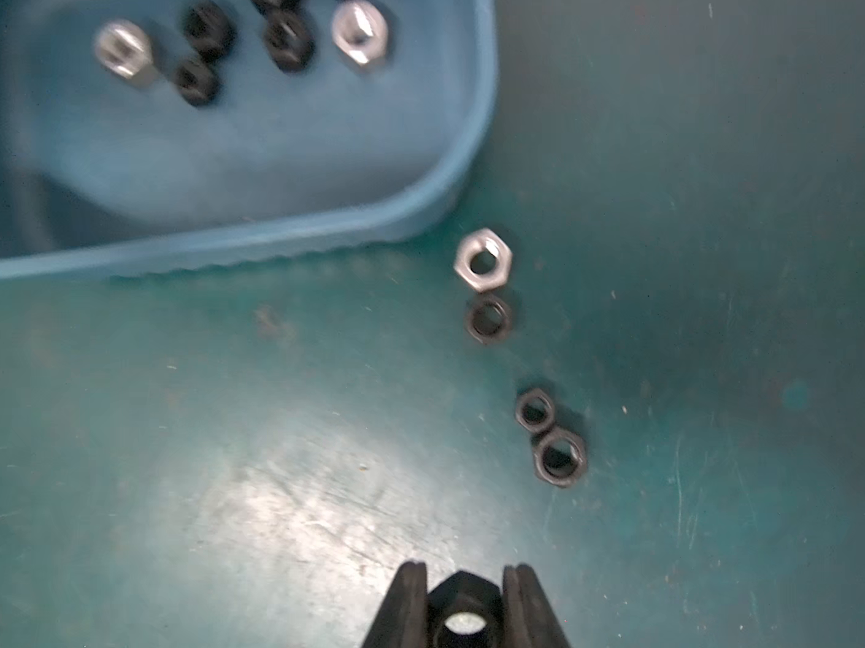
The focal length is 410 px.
the tiny black hexagonal metal nut at (560, 461) width (real) (centimeters): 2.4
lens-to-silver nut at (482, 242) distance (centimeters): 19.3
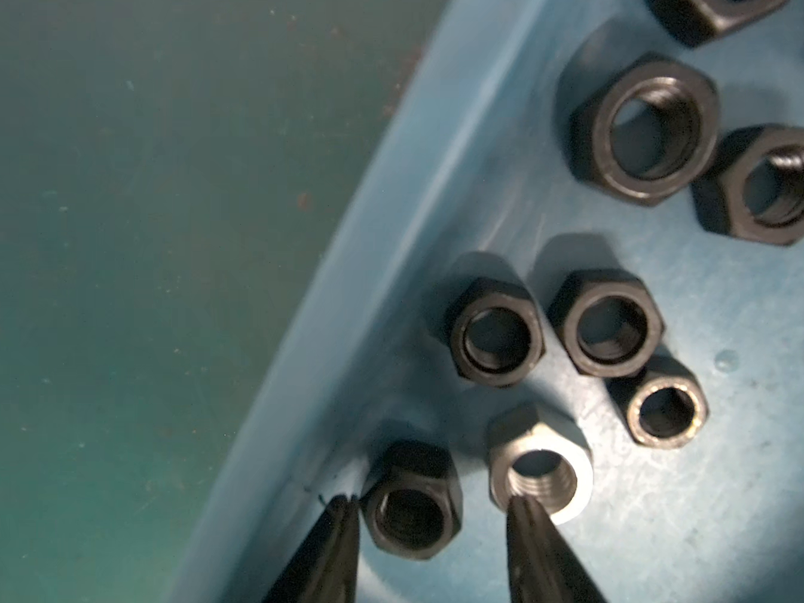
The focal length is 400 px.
the black nut at (413, 499) width (real) (centimeters): 2.2
lens-to-black nut at (413, 499) distance (centimeters): 10.0
